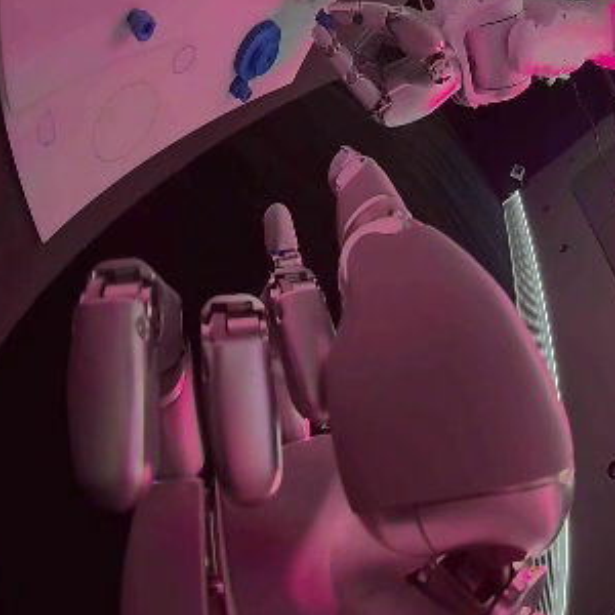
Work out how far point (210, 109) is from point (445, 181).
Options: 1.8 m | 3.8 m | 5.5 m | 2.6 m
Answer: 1.8 m
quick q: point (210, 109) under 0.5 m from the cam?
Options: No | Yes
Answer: Yes
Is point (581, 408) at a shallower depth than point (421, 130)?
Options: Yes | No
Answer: Yes
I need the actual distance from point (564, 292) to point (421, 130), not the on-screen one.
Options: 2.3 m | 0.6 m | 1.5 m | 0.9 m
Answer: 1.5 m
